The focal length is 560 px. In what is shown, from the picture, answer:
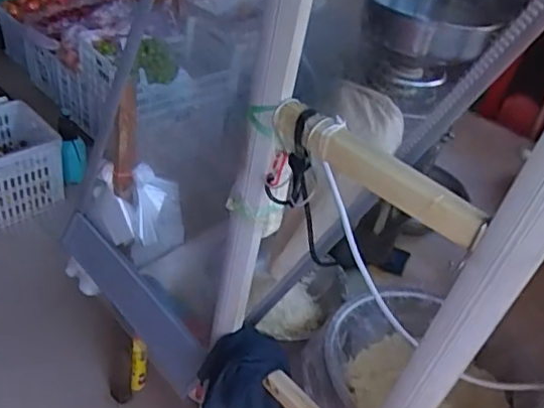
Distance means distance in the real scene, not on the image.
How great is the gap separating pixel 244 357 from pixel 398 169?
45.9 cm

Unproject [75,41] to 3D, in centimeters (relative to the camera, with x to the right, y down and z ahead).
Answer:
(-88.2, -71.8, 244.5)

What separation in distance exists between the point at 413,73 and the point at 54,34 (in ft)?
6.222

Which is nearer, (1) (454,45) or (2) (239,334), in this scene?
(2) (239,334)

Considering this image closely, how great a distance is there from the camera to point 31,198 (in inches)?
81.21

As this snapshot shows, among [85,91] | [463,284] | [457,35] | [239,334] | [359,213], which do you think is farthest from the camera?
[85,91]

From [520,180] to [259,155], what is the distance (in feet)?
1.041

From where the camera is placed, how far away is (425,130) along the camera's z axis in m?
0.659

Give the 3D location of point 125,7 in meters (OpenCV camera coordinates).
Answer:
(-0.649, -0.851, 2.439)

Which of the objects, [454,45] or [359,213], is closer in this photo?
[359,213]

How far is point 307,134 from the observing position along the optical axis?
661 millimetres

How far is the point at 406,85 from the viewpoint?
46.03 inches

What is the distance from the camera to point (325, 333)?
111.9 cm

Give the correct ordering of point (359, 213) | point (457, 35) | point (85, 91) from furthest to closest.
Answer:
1. point (85, 91)
2. point (457, 35)
3. point (359, 213)

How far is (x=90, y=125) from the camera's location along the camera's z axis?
261.2 cm

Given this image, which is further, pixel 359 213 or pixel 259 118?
pixel 359 213

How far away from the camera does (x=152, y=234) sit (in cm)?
113.4

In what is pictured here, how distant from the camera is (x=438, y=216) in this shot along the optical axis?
58.7 centimetres

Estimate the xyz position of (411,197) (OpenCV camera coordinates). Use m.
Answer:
(0.135, -0.004, 0.594)

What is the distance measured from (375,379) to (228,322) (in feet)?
1.194

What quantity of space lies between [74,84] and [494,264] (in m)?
2.295

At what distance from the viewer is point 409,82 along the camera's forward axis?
116.6 centimetres
